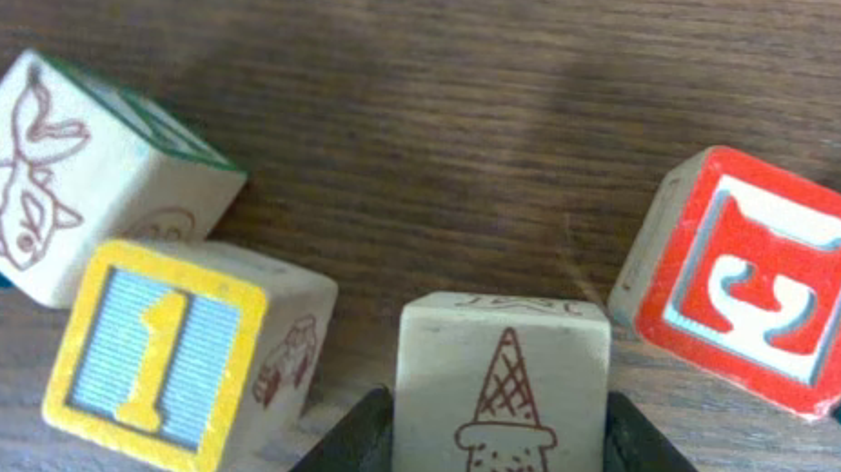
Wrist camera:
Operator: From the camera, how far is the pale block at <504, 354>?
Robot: 85 millimetres
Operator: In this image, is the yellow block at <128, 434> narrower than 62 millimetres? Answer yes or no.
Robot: Yes
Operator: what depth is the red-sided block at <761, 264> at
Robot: 80 millimetres
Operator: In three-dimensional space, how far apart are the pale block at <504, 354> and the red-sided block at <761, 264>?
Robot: 38 millimetres
